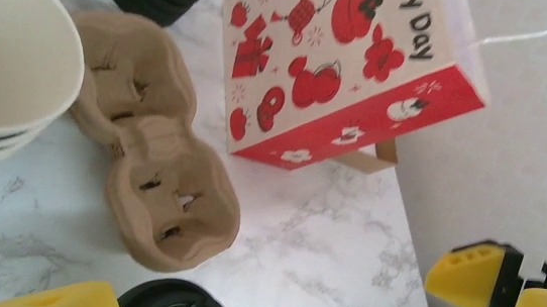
(1) If the robot picked up the red-printed paper bag seen at (352, 53), would it need to carry it left or right to reach the takeout coffee cup seen at (36, 49)?
Solution: left
(2) If the red-printed paper bag seen at (352, 53) were pushed to the takeout coffee cup seen at (36, 49), would it move closer to the viewer or farther from the viewer?
Solution: closer
